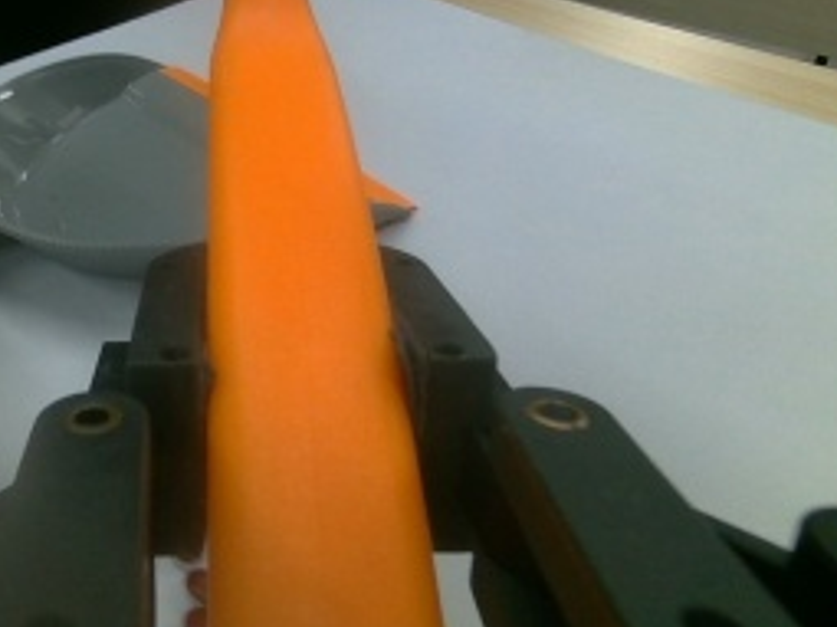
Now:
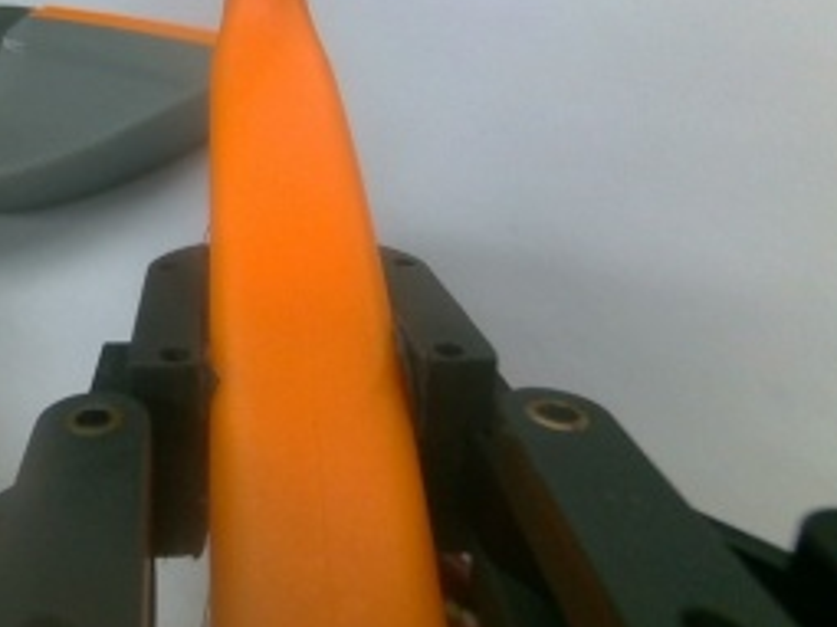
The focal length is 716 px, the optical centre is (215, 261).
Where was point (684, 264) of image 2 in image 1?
hidden
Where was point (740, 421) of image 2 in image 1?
out of view
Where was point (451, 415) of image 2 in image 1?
on the gripper
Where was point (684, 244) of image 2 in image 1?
hidden
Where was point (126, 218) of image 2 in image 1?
hidden
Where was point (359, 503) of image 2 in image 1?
moved
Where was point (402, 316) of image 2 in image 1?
on the gripper
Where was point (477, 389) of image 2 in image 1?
on the gripper
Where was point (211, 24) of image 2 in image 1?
hidden
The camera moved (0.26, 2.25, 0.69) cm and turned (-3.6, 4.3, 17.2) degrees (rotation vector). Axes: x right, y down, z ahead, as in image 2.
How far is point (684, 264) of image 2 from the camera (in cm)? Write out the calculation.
Same point in image 1: hidden, so can't triangulate
Depth by eye ≈ 17.2 cm
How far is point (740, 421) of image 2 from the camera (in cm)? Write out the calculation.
Same point in image 1: out of view, so can't triangulate
Depth by eye ≈ 14.4 cm
